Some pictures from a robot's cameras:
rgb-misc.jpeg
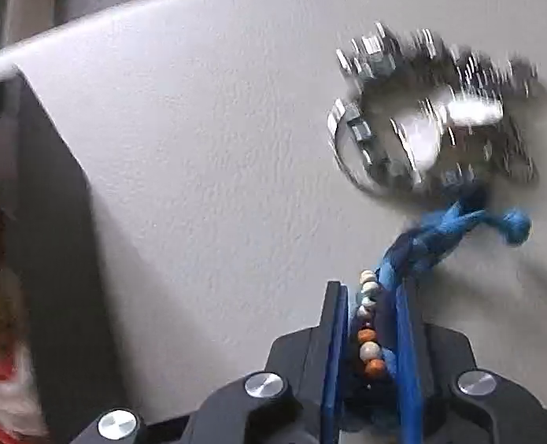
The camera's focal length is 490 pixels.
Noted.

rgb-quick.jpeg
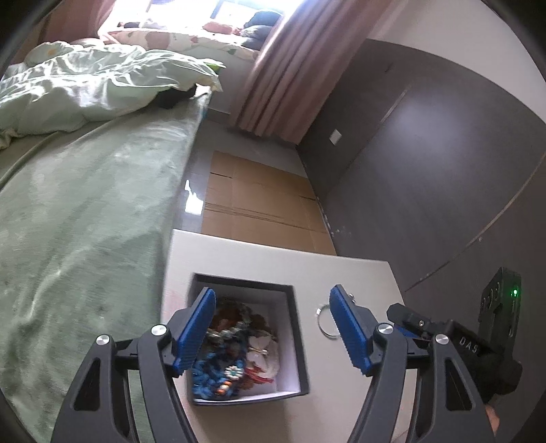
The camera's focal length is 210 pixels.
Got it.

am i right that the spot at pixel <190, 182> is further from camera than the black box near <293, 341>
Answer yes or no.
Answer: Yes.
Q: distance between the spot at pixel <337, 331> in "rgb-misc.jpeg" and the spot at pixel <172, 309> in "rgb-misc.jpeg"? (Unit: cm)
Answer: That's roughly 6.6 cm.
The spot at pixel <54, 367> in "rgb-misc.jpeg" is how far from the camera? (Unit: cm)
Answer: Maybe 9.7 cm.
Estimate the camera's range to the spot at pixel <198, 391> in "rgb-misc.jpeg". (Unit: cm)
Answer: It's roughly 13.9 cm from the lens.
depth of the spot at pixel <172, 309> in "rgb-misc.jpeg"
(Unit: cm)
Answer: Looks like 15.1 cm.
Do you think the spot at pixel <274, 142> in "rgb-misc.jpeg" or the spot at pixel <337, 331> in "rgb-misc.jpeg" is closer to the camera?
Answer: The spot at pixel <337, 331> in "rgb-misc.jpeg" is in front.
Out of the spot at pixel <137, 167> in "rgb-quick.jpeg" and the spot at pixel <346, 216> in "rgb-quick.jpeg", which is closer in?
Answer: Closer: the spot at pixel <137, 167> in "rgb-quick.jpeg"
